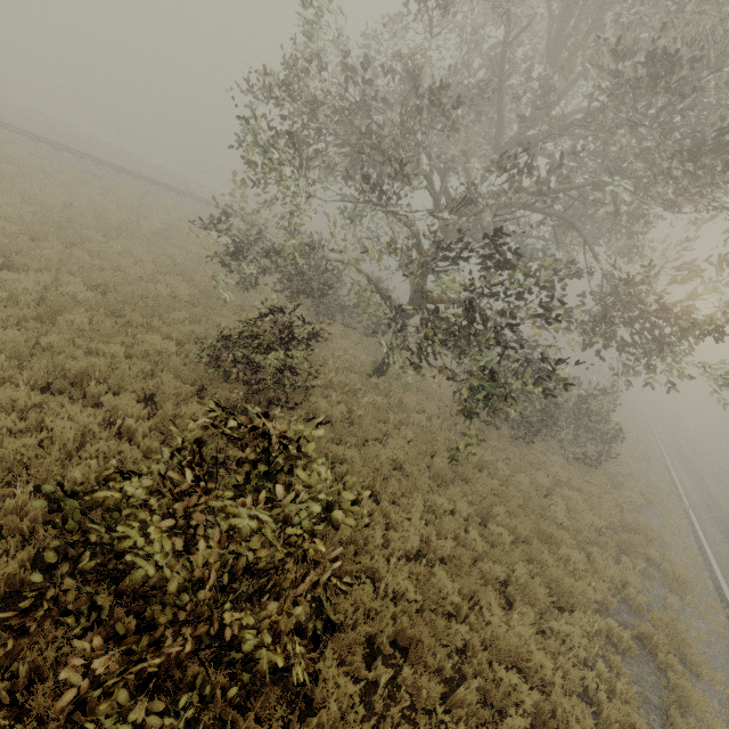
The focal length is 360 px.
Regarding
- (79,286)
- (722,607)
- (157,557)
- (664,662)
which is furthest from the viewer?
(722,607)

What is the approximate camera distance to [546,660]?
5.77 metres

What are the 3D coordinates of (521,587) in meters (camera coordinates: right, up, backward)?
(3.22, -4.58, -7.50)

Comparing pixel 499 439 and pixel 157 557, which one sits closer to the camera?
pixel 157 557

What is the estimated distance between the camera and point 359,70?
14453 millimetres

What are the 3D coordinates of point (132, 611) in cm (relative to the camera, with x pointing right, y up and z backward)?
(-274, -291, -430)

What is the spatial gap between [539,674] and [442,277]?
7506 millimetres

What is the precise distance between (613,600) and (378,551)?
5976mm

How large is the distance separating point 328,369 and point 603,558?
9.23 m

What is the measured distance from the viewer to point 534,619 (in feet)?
22.8

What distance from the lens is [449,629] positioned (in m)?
6.18

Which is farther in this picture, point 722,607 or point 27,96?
point 27,96

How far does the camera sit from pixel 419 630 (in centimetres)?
529

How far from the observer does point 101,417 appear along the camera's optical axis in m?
6.14

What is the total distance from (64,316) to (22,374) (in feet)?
7.06

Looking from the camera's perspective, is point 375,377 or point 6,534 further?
point 375,377

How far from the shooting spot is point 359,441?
9.68 metres

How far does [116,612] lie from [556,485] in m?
13.1

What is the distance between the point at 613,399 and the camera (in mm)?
15289

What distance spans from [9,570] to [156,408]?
13.2 feet

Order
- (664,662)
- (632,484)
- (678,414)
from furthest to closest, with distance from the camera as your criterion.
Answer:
(678,414), (632,484), (664,662)

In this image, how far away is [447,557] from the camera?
697 centimetres

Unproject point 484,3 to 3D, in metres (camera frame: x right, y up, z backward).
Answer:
(4.03, 12.09, -12.23)
